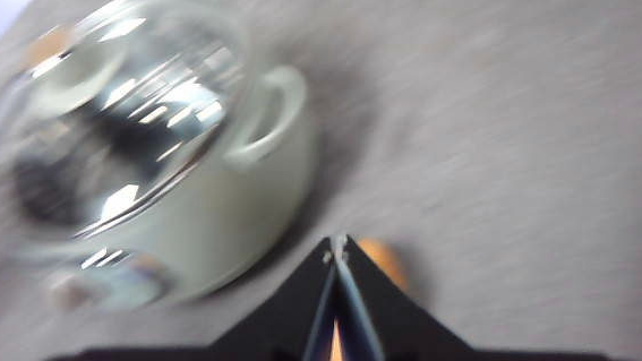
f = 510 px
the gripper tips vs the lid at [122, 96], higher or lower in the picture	lower
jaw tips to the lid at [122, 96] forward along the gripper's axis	32 centimetres
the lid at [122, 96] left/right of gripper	left
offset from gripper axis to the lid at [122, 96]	left 19 centimetres; down 5 centimetres
